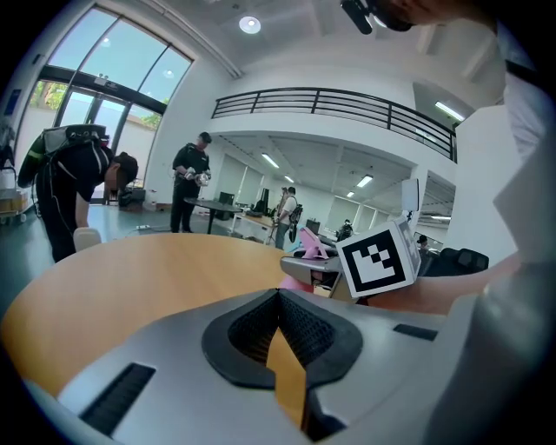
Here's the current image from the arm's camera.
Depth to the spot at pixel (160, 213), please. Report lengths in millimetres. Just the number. 2331
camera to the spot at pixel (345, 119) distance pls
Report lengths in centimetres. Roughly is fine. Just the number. 156
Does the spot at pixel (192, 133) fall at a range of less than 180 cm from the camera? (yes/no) No
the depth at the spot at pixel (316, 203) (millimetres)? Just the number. 4854
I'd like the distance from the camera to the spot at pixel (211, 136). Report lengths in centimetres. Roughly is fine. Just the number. 287
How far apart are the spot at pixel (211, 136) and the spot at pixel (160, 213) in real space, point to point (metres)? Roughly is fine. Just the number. 2.34
